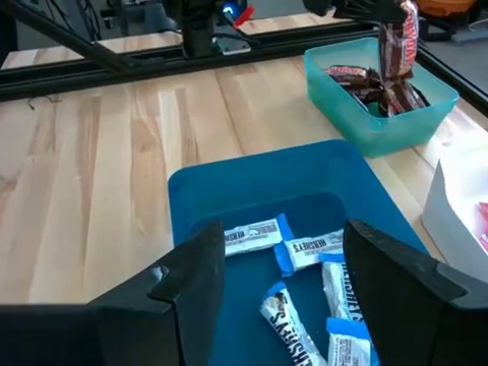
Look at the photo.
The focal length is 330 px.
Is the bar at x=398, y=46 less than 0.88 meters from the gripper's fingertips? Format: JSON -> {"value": true}
